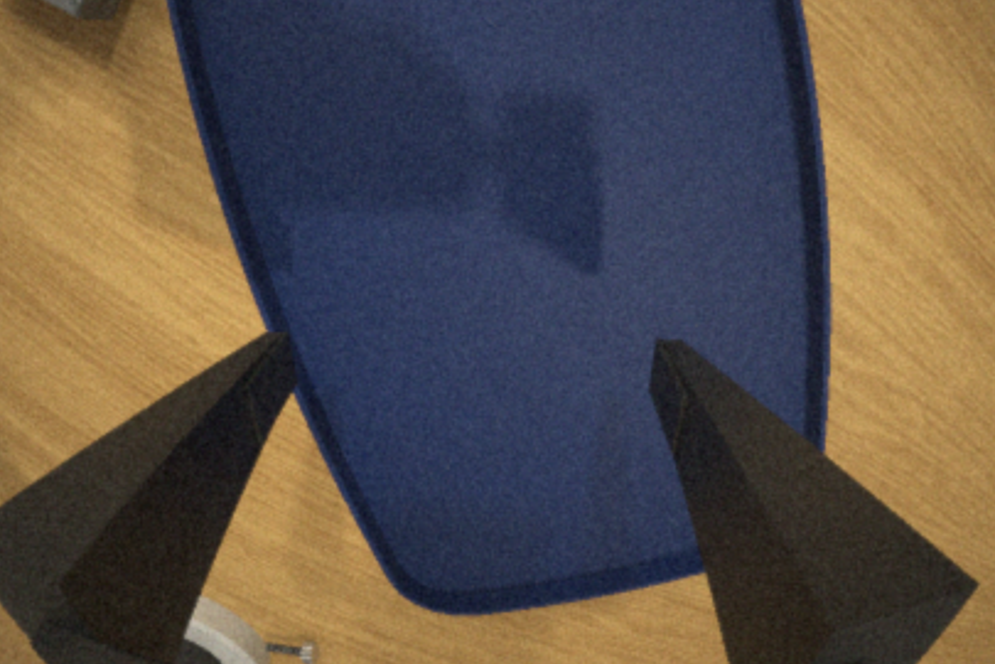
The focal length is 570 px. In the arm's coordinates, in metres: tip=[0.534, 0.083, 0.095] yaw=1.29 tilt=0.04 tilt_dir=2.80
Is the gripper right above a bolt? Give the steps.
Bolt: at (305, 650)
Where the gripper would land: (478, 295)
Offset right in the picture: about -0.100 m
Offset up in the picture: about -0.210 m
Picture right, in the arm's axes = (cos(yaw), sin(yaw)) = (cos(1.29), sin(1.29)) = (0.277, 0.961)
Picture up, in the arm's axes = (-sin(yaw), cos(yaw)) = (-0.961, 0.277)
Move = offset right * picture right + offset up * picture up = -0.100 * (0.277, 0.961) + (-0.210) * (-0.961, 0.277) = (0.174, -0.154) m
Goal = tip + move = (0.534, 0.083) + (0.174, -0.154) = (0.708, -0.071) m
Length of the move = sqrt(0.174^2 + (-0.154)^2) = 0.232 m
Lined up (within 0.02 m)? 0.232 >= 0.02, so no
